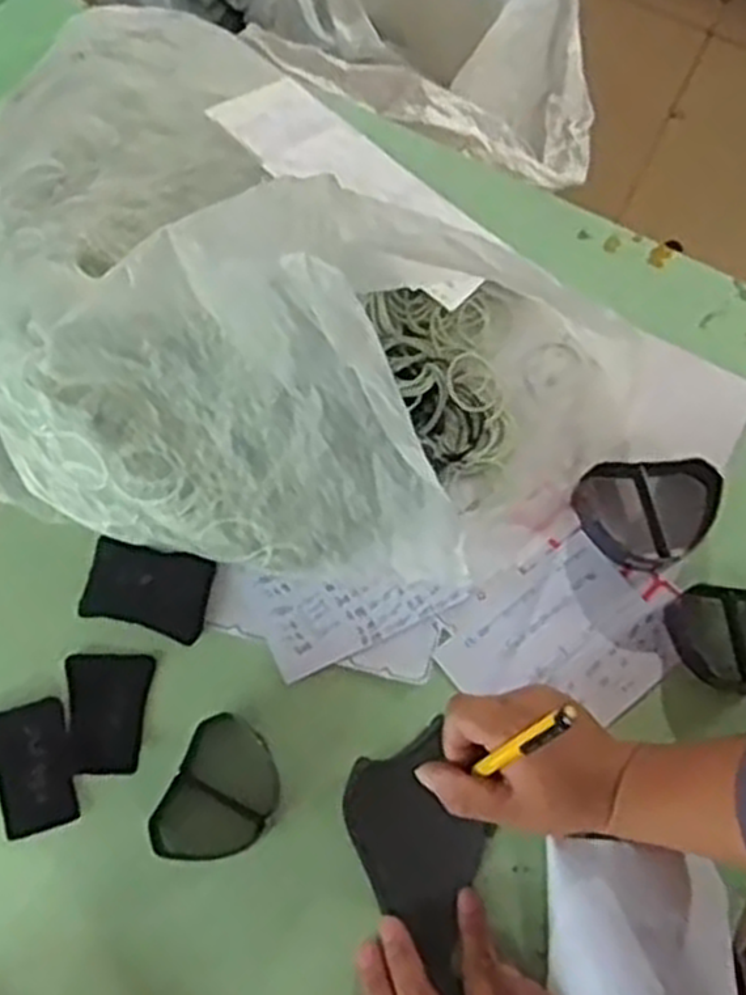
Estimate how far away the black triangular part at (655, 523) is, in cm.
66.7
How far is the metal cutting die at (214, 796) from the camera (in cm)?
61.8
